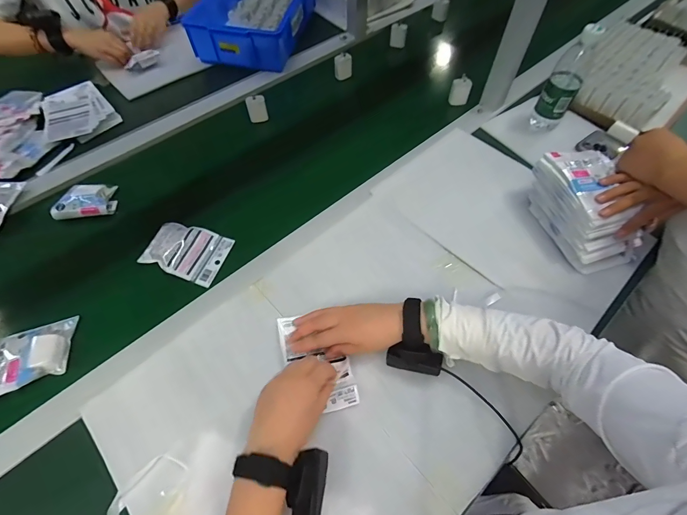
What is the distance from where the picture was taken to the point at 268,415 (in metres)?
0.362

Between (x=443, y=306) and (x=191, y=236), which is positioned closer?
(x=443, y=306)

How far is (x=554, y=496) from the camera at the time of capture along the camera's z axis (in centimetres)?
74.2

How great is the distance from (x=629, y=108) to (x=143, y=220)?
107.9cm

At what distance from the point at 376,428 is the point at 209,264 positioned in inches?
14.62

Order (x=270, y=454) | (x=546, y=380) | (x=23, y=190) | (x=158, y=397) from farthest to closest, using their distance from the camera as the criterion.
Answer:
(x=23, y=190) → (x=158, y=397) → (x=546, y=380) → (x=270, y=454)

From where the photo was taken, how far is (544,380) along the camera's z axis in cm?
38.0

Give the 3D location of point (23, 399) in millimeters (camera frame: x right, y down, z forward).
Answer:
(-430, 190, 450)

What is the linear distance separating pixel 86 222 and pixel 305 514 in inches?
26.27

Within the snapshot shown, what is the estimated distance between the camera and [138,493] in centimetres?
38.7

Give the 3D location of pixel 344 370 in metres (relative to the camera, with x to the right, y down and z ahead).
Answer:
(0.002, 0.155, 0.461)

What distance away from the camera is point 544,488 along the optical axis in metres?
0.752

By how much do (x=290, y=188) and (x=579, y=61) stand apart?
641 millimetres

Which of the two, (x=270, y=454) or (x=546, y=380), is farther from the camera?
(x=546, y=380)

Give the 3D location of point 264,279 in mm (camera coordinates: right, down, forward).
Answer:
(-124, 34, 528)

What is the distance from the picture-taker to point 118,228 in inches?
27.66

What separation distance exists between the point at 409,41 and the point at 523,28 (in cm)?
58.3

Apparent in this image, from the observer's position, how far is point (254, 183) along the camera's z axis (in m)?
0.824

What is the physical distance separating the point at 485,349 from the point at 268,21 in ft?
3.003

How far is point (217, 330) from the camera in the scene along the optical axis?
49.9 cm

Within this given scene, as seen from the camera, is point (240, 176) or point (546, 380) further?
point (240, 176)

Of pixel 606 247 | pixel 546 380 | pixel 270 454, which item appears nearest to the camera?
pixel 270 454

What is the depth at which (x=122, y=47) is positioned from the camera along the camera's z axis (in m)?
0.838
